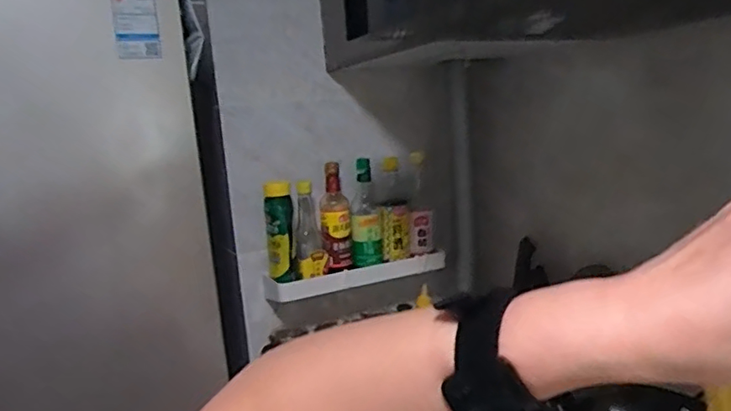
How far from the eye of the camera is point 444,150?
49.84 inches

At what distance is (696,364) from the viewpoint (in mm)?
216

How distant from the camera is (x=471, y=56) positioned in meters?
1.167

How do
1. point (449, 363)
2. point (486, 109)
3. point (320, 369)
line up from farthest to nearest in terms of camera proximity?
point (486, 109) > point (320, 369) > point (449, 363)

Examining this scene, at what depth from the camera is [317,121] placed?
1254 mm

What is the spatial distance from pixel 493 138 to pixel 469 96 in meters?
0.108

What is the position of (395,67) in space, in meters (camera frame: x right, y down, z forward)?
(0.061, -0.283, 1.176)

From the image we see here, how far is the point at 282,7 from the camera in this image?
114.4cm

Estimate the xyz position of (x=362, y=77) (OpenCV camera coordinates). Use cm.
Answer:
(-0.6, -26.7, 119.5)

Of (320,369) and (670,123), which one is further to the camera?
(670,123)

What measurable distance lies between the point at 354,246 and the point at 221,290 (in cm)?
28.6

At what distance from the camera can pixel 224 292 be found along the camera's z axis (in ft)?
3.854

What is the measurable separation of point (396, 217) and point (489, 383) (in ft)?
3.062

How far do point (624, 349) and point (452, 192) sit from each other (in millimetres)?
1087

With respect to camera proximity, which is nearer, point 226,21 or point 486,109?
point 226,21

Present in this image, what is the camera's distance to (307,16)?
3.842 ft

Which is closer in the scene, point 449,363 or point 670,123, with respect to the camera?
point 449,363

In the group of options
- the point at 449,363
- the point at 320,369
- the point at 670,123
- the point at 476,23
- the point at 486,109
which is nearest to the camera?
the point at 449,363

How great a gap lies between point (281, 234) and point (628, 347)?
2.952ft

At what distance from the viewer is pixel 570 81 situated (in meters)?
1.134

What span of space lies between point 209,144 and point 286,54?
292mm

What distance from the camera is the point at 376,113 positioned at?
1244mm

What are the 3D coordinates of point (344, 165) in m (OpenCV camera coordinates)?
(-0.044, -0.082, 1.162)
